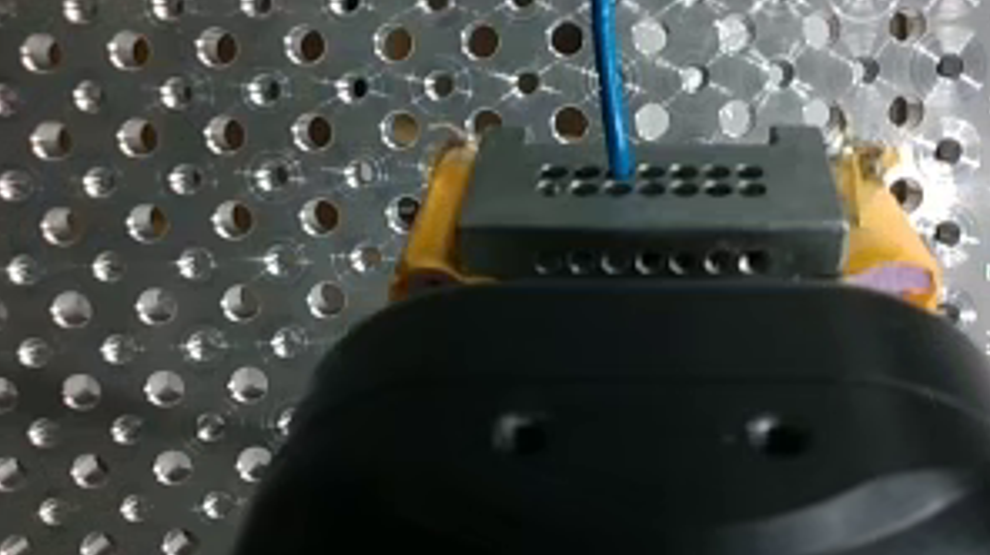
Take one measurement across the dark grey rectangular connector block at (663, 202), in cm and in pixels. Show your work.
Actual size ~ 4.0 cm
Opposite edges: (466, 202), (837, 202)
Apparent size = 837 - 466 = 371 px
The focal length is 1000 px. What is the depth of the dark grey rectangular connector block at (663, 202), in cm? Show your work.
Depth = focal length * actual size / apparent size = 1000 * 4.0 / 371 = 10.8 cm
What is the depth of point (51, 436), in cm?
24.4
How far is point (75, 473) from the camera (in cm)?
24.5
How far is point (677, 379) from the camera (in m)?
0.07
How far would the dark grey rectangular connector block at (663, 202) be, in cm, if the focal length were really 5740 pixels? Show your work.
Depth = focal length * actual size / apparent size = 5740 * 4.0 / 371 = 61.9 cm
